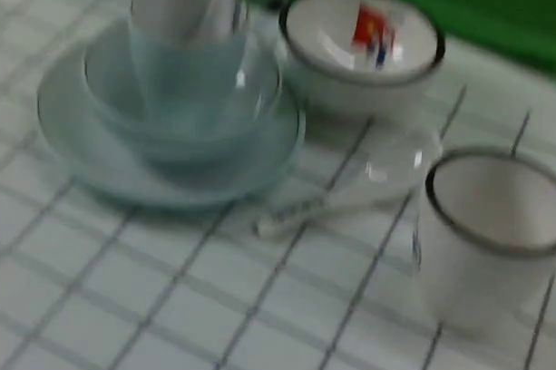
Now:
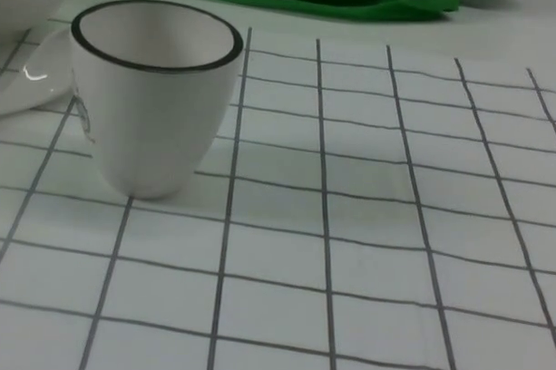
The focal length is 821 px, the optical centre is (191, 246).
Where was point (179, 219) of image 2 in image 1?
[479, 364]
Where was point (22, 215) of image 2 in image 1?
[344, 327]
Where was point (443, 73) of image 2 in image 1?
out of view
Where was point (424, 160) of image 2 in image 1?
out of view
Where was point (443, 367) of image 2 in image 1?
out of view
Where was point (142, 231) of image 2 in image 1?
out of view
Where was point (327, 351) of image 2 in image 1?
out of view
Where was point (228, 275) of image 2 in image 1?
out of view
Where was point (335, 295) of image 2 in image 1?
out of view
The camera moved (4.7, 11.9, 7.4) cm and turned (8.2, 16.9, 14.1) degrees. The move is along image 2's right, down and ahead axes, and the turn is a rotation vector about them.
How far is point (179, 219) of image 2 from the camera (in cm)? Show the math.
Match in image 1: (479, 364)
Lens distortion: small
Corrected for the turn = (479, 364) rotated by (-8.2, -16.9, -14.1) degrees = (265, 433)
Shift in y = 433 - 219 = 214 px
Pixels from centre = 433 - 246 = 187 px
Depth = (focal length · move down - pixels from centre · move ahead) / shift = (821 · 11.9 - 187 · 7.4) / 214 = (9769.9 - 1383.8) / 214 = 8386.1 / 214 = 39.2 cm
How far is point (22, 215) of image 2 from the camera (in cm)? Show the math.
Match in image 1: (344, 327)
Lens distortion: small
Corrected for the turn = (344, 327) rotated by (-8.2, -16.9, -14.1) degrees = (132, 435)
Shift in y = 435 - 215 = 220 px
Pixels from centre = 435 - 246 = 189 px
Depth = (focal length · move down - pixels from centre · move ahead) / shift = (821 · 11.9 - 189 · 7.4) / 220 = (9769.9 - 1398.6) / 220 = 8371.3 / 220 = 38.1 cm
